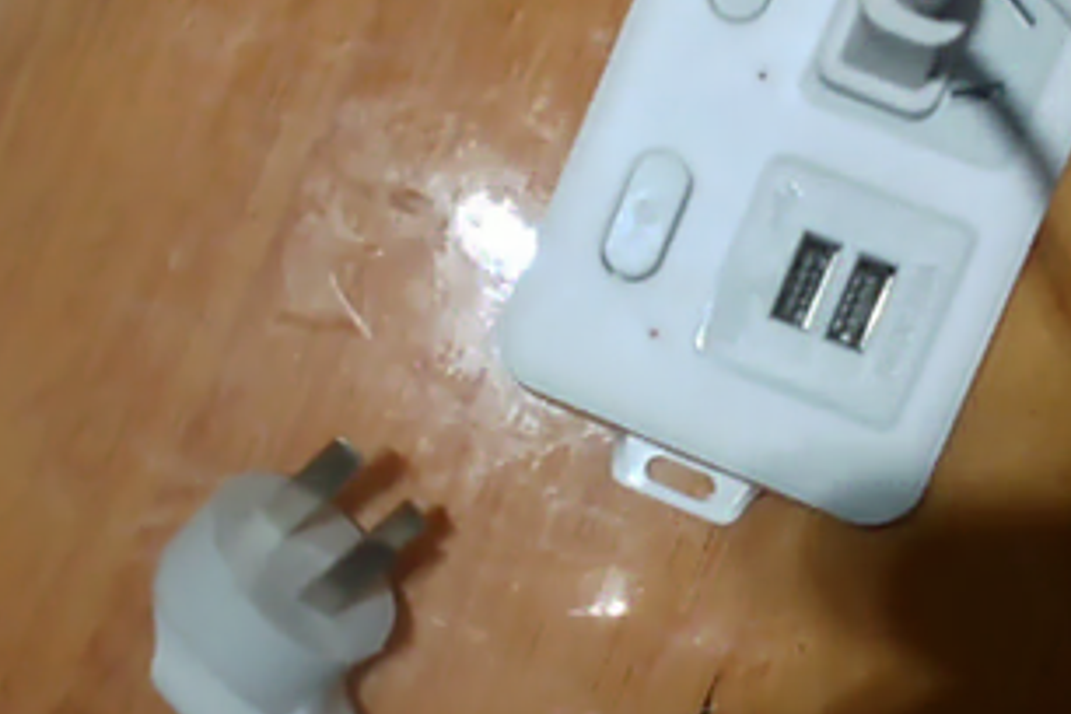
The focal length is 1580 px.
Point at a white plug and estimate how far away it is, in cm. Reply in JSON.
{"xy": [271, 596], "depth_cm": 24.4}
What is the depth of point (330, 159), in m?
0.28
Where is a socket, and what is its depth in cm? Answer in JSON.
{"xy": [824, 239], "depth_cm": 23.8}
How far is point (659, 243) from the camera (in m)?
0.24
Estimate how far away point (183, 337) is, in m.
0.28
